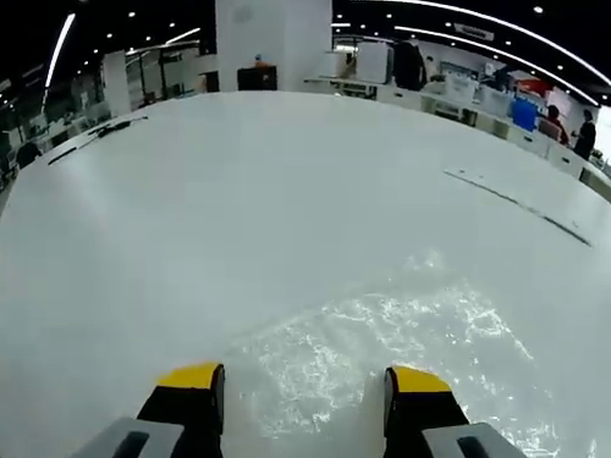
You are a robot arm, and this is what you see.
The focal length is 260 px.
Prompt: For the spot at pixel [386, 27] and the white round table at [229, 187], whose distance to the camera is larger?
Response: spot at pixel [386, 27]

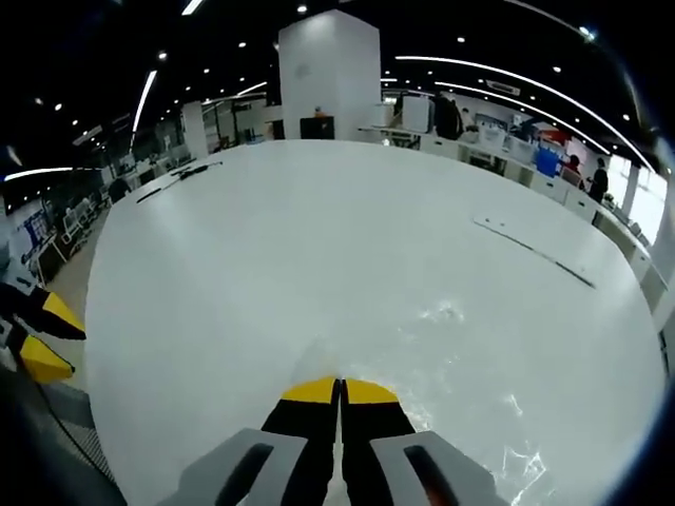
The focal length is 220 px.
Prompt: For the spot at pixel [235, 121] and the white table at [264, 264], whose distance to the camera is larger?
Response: spot at pixel [235, 121]

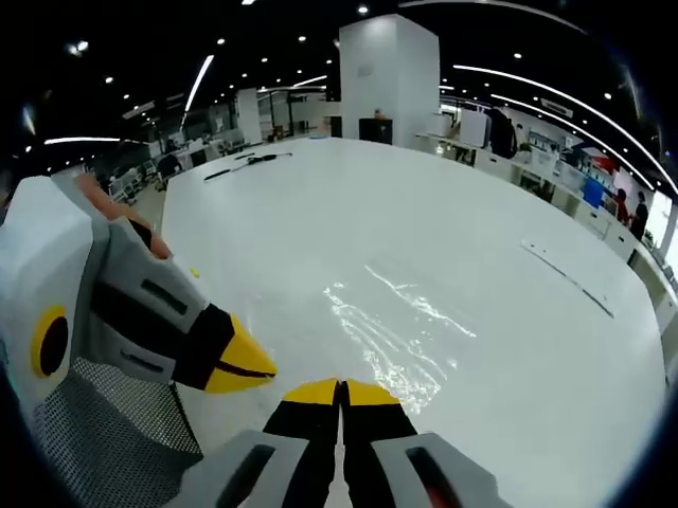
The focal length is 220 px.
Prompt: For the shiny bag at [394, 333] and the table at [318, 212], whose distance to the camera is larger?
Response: table

